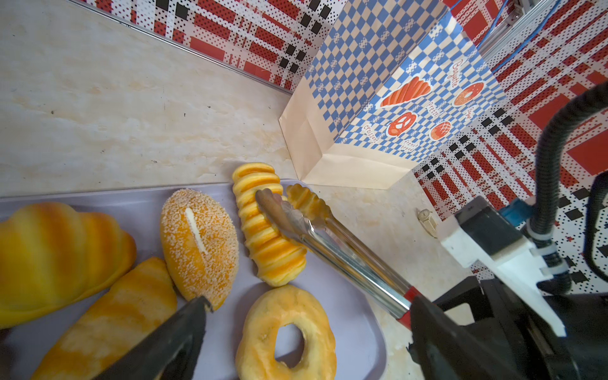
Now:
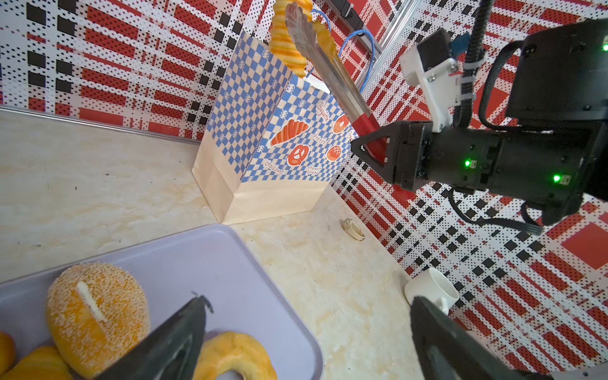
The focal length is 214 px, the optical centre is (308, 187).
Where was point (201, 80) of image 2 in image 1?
[303, 21]
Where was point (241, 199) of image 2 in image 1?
[327, 160]
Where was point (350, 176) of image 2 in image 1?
[435, 161]
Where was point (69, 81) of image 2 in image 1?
[186, 7]
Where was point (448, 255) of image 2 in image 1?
hidden
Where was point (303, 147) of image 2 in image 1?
[411, 115]
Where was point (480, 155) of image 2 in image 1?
out of view
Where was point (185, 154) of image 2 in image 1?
[274, 100]
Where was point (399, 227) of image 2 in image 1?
hidden
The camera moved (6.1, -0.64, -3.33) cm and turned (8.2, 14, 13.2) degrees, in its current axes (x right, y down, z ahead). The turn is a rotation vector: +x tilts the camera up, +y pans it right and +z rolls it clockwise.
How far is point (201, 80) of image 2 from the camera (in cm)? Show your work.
Same point in image 1: (303, 21)
Lens distortion: small, but non-square pixels can throw off triangulation
Estimated depth: about 52.4 cm
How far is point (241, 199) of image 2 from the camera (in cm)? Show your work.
Same point in image 1: (327, 160)
Lens distortion: small
With the camera's turn undone = (327, 160) rotated by (-8.2, -14, -13.2) degrees = (272, 193)
Disparity in x = 272 - 241 = 31 px
Pixels from centre = 272 - 308 = -36 px
Depth = (focal length * move right - pixels from centre * move ahead) / disparity = (214 * 6.1 - (-36) * (-3.33)) / 31 = (1305.4 - 119.88) / 31 = 1185.52 / 31 = 38.2 cm
